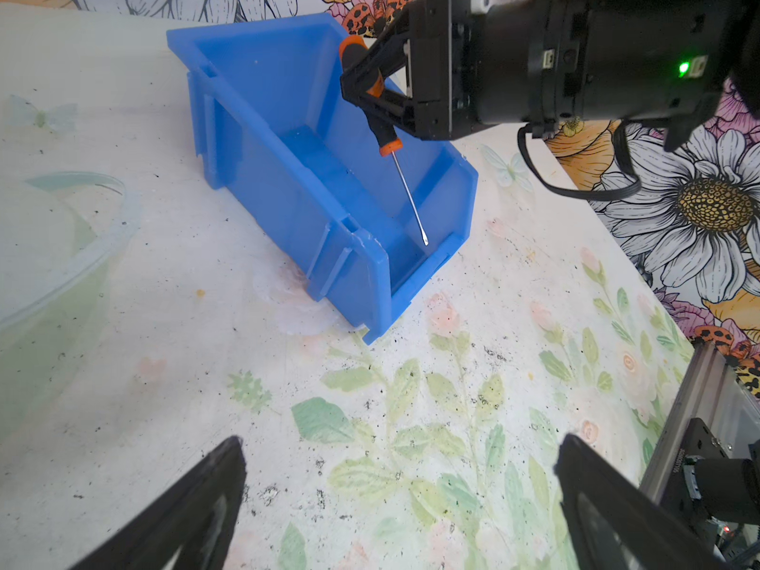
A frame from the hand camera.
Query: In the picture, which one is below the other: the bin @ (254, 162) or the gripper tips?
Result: The gripper tips
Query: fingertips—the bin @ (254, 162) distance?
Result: 23.6 cm
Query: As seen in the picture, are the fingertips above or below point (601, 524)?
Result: Above
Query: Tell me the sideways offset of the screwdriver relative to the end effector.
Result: Left by 0.8 cm
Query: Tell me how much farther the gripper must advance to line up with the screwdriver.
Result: 20.6 cm
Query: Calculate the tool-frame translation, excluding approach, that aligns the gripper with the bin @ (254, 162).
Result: Left by 11.4 cm, up by 4.9 cm
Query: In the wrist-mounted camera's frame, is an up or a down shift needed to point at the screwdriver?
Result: Up
